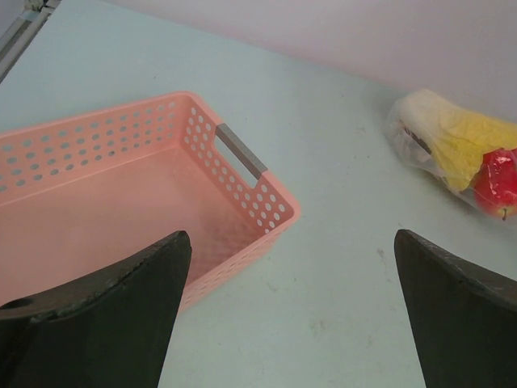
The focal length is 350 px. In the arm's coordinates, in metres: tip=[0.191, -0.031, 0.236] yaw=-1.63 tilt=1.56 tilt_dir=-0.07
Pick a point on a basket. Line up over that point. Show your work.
Basket: pixel (236, 176)
Where the gripper would land: (210, 363)
Gap right in the image: about -0.005 m, after correcting for the viewing angle (in raw pixels, the point is right of the landing spot)
Gap up in the image: about 0.186 m
Image right, in the arm's axes = (cos(yaw), sin(yaw)) = (cos(-1.63), sin(-1.63)) = (-0.059, -0.998)
Image up, in the arm's axes = (-sin(yaw), cos(yaw)) = (0.998, -0.059)
Move = gap right * image right + gap up * image up = -0.005 * (-0.059, -0.998) + 0.186 * (0.998, -0.059) = (0.186, -0.006) m
Goal = tip + move = (0.191, -0.031) + (0.186, -0.006) = (0.377, -0.037) m
Length of the move = sqrt(0.186^2 + (-0.006)^2) = 0.186 m
Lined up already (within 0.02 m)? 0.186 >= 0.02, so no
